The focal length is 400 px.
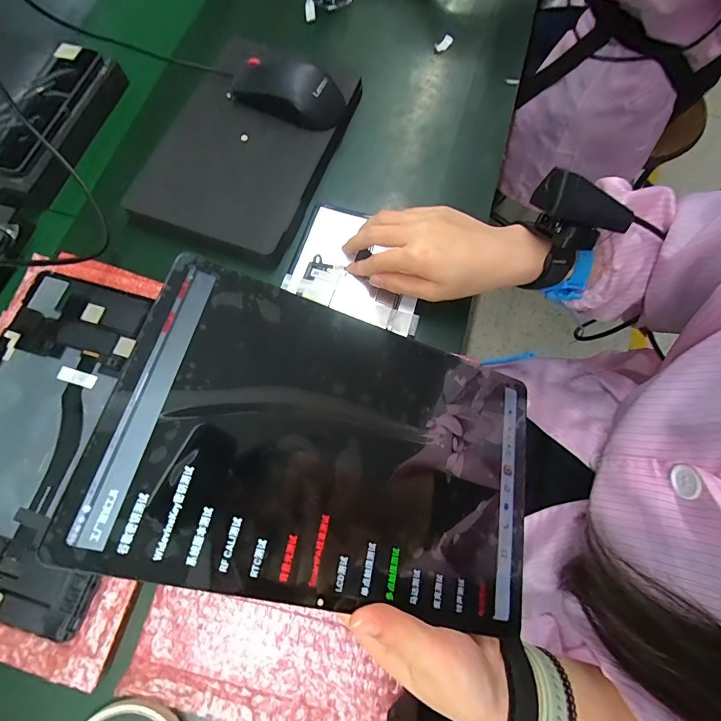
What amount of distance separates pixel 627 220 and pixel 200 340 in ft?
1.02

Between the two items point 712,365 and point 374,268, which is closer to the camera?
point 712,365

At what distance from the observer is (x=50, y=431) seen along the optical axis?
31.6 centimetres

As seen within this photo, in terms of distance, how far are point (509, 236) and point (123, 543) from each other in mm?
321

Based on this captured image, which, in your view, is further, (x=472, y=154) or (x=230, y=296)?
(x=472, y=154)

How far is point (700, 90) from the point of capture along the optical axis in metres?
0.75

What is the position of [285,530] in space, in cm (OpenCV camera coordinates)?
(-3.8, 8.7, 20.6)

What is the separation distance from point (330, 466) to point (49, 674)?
24.1cm

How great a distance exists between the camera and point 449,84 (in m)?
0.45

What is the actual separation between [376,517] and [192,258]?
7.11 inches

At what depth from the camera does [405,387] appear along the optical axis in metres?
0.26

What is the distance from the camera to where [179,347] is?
0.696ft

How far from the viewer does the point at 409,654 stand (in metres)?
0.20

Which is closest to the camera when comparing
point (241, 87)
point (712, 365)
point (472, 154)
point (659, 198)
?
point (712, 365)

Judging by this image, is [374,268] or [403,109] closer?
[374,268]

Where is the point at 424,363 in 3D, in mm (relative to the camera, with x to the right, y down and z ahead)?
(44, 2, 272)

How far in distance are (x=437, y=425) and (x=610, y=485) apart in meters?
0.15

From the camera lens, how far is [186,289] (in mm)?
225

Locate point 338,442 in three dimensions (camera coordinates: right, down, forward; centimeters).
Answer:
(-1.3, 4.7, 22.9)

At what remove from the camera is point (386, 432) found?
0.24 metres

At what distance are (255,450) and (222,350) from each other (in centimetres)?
5.8

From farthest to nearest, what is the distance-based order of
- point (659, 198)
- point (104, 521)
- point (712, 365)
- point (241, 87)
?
point (241, 87) > point (659, 198) > point (712, 365) > point (104, 521)

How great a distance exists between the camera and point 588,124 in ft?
2.34
